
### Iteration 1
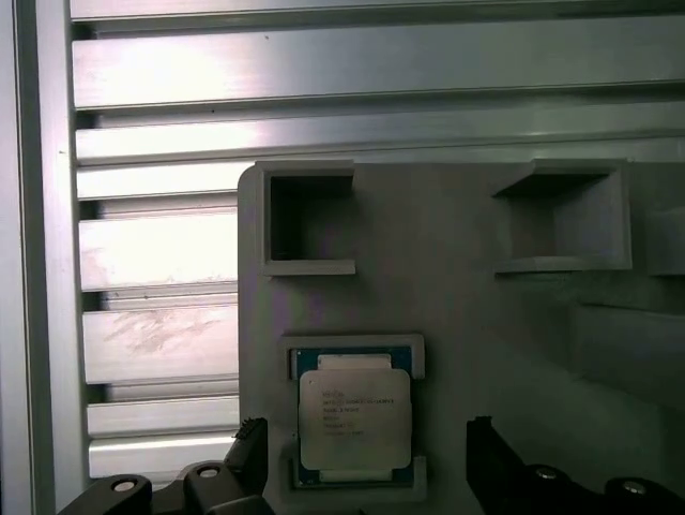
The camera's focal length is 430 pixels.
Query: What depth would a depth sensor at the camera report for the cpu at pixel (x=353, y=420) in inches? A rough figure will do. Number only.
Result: 6
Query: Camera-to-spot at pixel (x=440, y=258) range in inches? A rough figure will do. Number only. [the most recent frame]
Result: 7

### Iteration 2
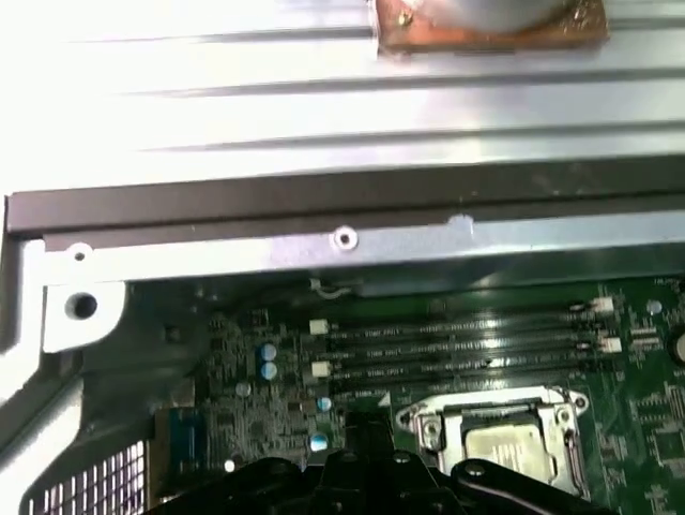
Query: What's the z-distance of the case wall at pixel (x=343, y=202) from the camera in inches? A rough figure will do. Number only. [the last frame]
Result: 3
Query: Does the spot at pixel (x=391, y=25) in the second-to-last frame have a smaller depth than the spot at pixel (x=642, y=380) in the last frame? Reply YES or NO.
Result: YES
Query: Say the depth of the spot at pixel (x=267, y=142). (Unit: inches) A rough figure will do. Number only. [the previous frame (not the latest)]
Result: 7
